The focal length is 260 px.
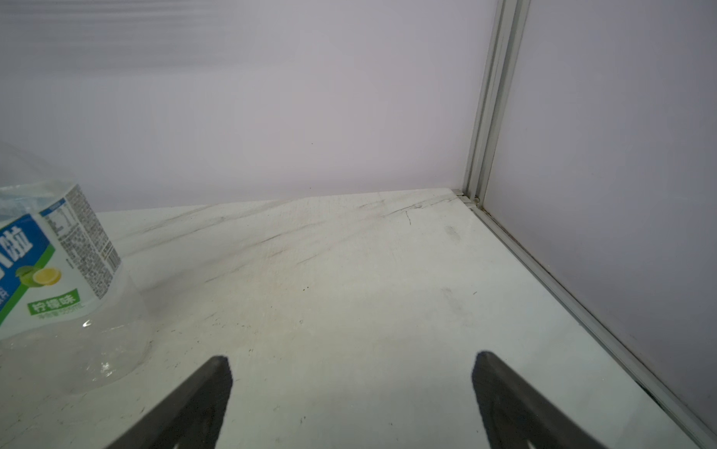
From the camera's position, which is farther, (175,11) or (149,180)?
(149,180)

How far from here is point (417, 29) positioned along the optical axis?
1.266ft

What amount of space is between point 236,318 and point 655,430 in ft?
1.088

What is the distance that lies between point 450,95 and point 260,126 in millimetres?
322

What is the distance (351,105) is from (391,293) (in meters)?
0.293

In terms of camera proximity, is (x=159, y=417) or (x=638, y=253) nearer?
(x=159, y=417)

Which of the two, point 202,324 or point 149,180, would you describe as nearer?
point 202,324

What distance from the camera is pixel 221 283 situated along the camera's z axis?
0.290m

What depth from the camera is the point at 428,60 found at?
40.9 cm

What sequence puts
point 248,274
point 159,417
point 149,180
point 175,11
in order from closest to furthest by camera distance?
point 159,417 < point 248,274 < point 175,11 < point 149,180

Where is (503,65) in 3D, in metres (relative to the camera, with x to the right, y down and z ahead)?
(0.223, -0.228, 0.404)

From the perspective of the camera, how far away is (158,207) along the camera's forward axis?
462 mm

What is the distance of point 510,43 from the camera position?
388 mm

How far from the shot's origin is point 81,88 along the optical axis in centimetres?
36.2

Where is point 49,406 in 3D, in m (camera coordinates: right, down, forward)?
(-0.232, 0.127, 0.189)

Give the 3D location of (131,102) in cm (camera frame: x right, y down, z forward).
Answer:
(-34.7, -17.3, 37.9)

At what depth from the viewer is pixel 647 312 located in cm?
25.6

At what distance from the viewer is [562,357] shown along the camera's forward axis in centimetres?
22.6

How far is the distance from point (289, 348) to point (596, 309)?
13.31 inches

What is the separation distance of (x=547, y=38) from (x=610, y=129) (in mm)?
146

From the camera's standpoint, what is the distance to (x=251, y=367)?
21.5cm

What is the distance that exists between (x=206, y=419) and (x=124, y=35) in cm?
48.3

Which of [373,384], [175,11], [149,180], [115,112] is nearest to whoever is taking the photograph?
[373,384]
